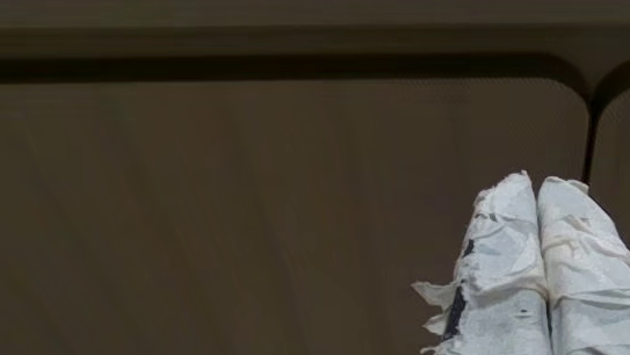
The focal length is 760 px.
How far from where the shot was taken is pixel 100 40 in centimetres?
23.6

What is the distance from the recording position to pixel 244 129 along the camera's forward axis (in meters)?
0.245

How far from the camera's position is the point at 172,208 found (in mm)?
276

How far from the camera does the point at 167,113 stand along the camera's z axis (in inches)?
9.64

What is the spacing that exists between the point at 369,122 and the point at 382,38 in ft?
0.093

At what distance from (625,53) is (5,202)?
21.5 cm

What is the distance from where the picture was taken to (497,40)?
0.210m

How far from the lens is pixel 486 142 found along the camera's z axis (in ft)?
0.757

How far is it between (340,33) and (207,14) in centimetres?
3.5

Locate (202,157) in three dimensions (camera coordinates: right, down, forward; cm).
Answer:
(-3.4, -0.6, 25.6)

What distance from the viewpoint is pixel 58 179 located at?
0.274 metres

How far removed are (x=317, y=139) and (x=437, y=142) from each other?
0.124 feet

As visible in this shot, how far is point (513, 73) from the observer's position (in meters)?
0.212

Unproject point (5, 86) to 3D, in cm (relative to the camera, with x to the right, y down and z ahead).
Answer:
(-8.8, -2.6, 24.7)

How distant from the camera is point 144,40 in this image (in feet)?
0.762

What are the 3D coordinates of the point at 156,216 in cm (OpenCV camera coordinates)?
(-5.4, 1.4, 28.1)
